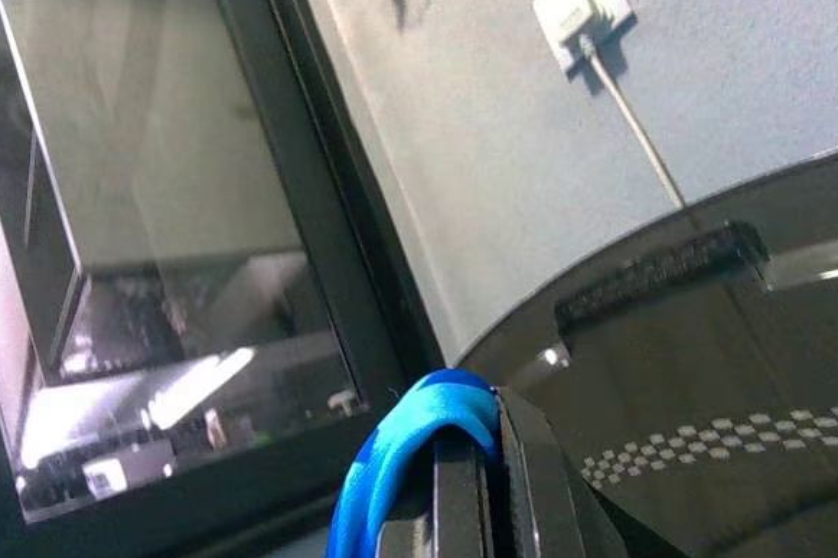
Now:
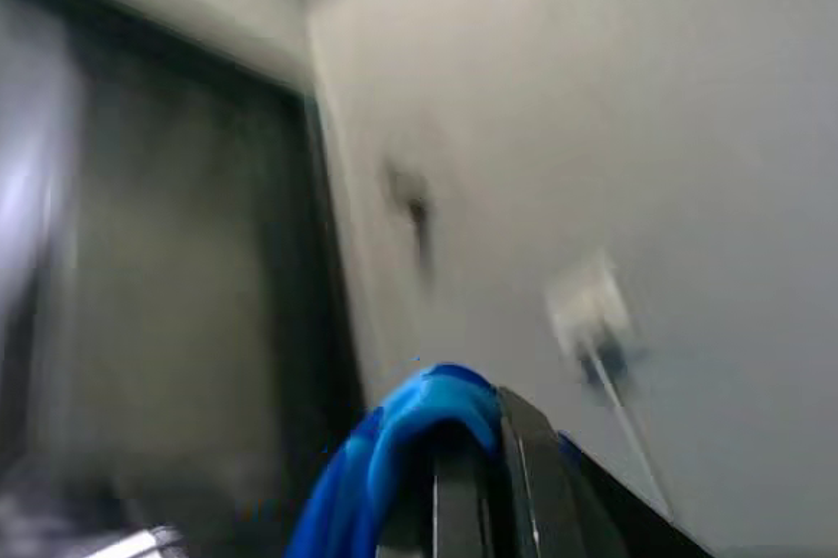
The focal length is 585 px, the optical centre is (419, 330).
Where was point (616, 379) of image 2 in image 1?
[604, 57]
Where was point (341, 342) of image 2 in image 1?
[326, 99]
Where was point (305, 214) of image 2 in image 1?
out of view
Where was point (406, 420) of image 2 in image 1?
on the gripper
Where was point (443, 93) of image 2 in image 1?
out of view
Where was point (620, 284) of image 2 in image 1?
out of view
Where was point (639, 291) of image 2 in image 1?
out of view
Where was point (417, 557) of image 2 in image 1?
on the gripper
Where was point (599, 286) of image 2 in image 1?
out of view
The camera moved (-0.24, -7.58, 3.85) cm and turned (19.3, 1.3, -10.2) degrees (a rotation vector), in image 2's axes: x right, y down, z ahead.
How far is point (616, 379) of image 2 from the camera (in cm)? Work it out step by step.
Match in image 1: (604, 57)
Lens distortion: small
Without the rotation = (604, 57) rotated by (-19.3, -1.3, 10.2) degrees = (600, 303)
Shift in y = 303 - 379 = -76 px
Pixels from centre = 303 - 330 = -27 px
Depth = (focal length * move down - pixels from centre * move ahead) / shift = (585 * (-7.58) - (-27) * 3.85) / (-76) = (-4434.3 - (-103.95)) / (-76) = -4330.35 / (-76) = 57.0 cm
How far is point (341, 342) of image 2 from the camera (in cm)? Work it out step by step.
Match in image 1: (326, 99)
Lens distortion: small
Without the rotation = (326, 99) rotated by (-19.3, -1.3, 10.2) degrees = (342, 293)
Shift in y = 293 - 342 = -49 px
Pixels from centre = 293 - 330 = -37 px
Depth = (focal length * move down - pixels from centre * move ahead) / shift = (585 * (-7.58) - (-37) * 3.85) / (-49) = (-4434.3 - (-142.45)) / (-49) = -4291.85 / (-49) = 87.6 cm
